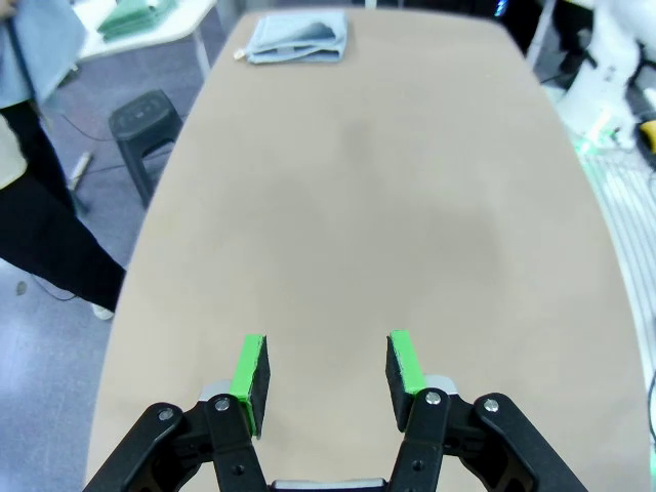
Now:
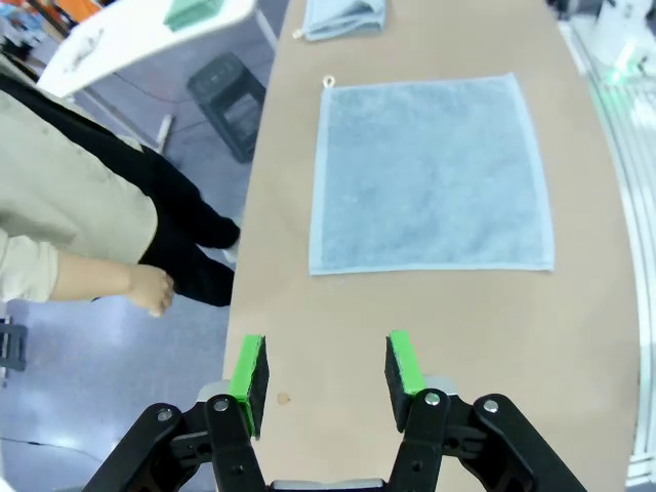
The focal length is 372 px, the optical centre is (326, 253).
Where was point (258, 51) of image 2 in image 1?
[191, 101]
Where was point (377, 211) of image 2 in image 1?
[318, 274]
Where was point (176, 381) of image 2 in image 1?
[57, 451]
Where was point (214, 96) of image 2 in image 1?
[135, 134]
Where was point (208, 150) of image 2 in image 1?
[120, 196]
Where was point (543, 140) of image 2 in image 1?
[533, 200]
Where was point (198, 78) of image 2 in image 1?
[123, 113]
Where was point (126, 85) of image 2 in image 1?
[54, 114]
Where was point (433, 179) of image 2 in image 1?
[397, 237]
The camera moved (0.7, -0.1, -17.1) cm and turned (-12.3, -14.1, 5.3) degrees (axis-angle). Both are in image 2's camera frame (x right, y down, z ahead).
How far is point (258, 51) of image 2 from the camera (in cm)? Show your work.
Same point in image 1: (191, 101)
Lens distortion: too large to triangulate
Estimated depth ≈ 207.5 cm
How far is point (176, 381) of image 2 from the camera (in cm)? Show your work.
Same point in image 1: (57, 451)
Lens distortion: too large to triangulate
Estimated depth ≈ 155.6 cm
